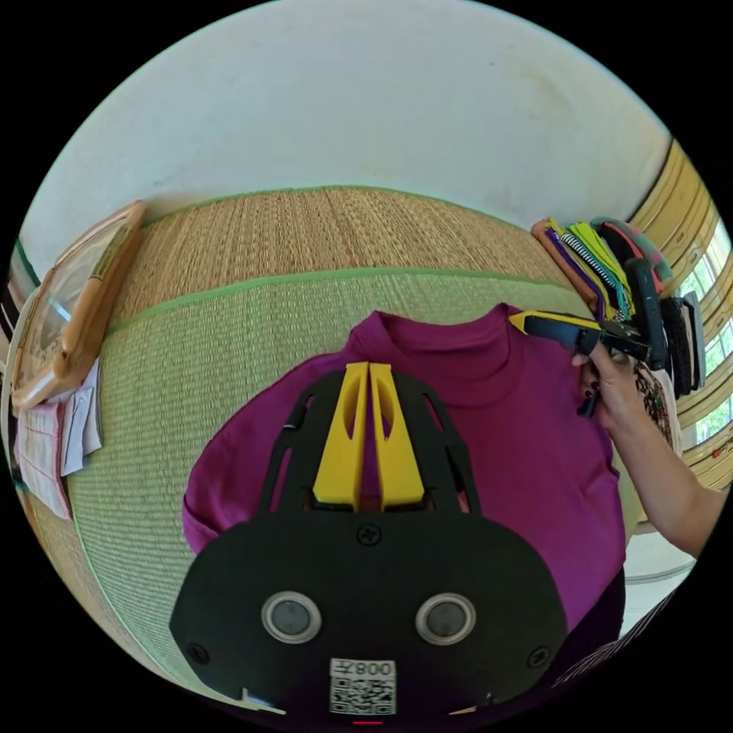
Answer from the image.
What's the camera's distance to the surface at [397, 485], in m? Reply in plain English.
The camera sees the surface at [397, 485] at a depth of 0.065 metres.
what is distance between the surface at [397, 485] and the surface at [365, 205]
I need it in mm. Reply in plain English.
From the surface at [397, 485] to the surface at [365, 205] it is 480 millimetres.
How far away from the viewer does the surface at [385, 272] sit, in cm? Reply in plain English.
From the viewpoint of this photo, the surface at [385, 272] is 28.7 centimetres away.
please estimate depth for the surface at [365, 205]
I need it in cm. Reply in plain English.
The camera sees the surface at [365, 205] at a depth of 36.0 centimetres.
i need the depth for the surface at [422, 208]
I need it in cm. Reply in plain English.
Along the camera's viewing axis, the surface at [422, 208] is 40.9 centimetres out.
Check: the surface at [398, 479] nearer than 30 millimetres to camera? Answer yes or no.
no
